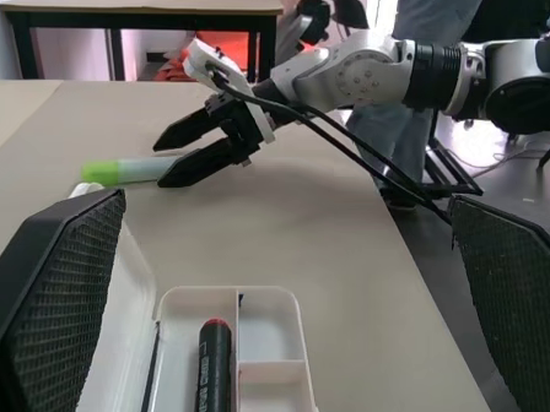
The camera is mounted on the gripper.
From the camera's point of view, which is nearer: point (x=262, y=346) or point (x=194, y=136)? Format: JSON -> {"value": "point (x=262, y=346)"}
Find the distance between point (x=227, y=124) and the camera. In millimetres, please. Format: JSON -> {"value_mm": 410}
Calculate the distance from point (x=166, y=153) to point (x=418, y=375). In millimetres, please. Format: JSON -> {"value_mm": 327}
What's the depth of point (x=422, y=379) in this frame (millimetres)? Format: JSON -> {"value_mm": 266}
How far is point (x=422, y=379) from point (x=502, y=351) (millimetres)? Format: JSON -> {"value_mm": 197}
